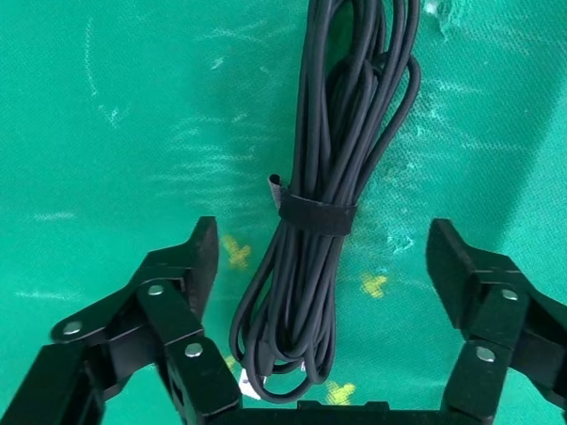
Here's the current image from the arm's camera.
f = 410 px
(1) Would you say the coil near (329, 151) or point (288, 338) is farther from the camera?
(1) the coil near (329, 151)
(2) point (288, 338)
Solution: (2) point (288, 338)
(2) Give the depth of point (18, 196) relative to the camera.
(1) 18.3 cm
(2) 11.7 cm
Solution: (1) 18.3 cm
(3) what is the distance from camera to point (397, 290) minus the distance to point (484, 70)
(1) 2.8 cm
(2) 4.5 cm
Solution: (1) 2.8 cm
(4) Quick one: depth of point (480, 118)?
(1) 29.6 cm
(2) 15.8 cm
Solution: (2) 15.8 cm
(5) Estimate the true distance between point (480, 118) and point (288, 338).
(1) 11.6 cm
(2) 2.5 cm
(3) 25.1 cm
(4) 5.3 cm
Solution: (1) 11.6 cm
(6) need distance the coil near (329, 151) to point (228, 38)
(1) 2.9 cm
(2) 0.7 cm
(3) 1.4 cm
(4) 6.2 cm
Solution: (4) 6.2 cm
(7) Tell me how far it is between point (484, 70) and point (397, 290).
(1) 9.7 cm
(2) 19.7 cm
(3) 4.8 cm
Solution: (1) 9.7 cm
